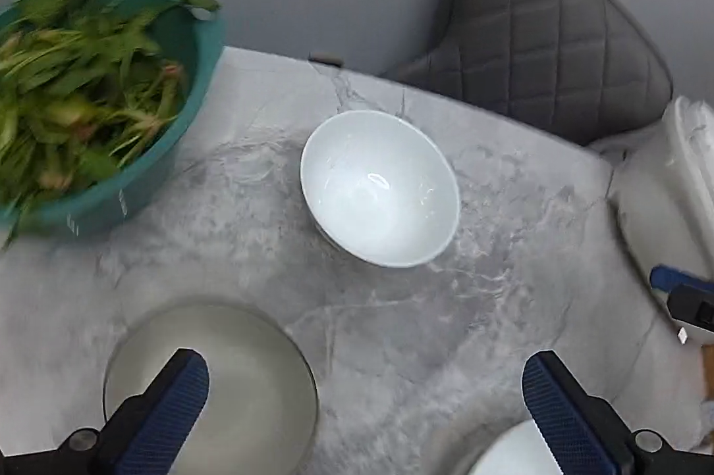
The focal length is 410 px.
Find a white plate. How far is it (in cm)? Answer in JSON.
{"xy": [250, 436], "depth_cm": 20.8}
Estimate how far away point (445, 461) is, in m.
0.306
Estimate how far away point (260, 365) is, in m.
0.224
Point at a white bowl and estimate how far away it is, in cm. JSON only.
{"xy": [378, 183], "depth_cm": 33.1}
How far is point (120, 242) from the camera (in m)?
0.265
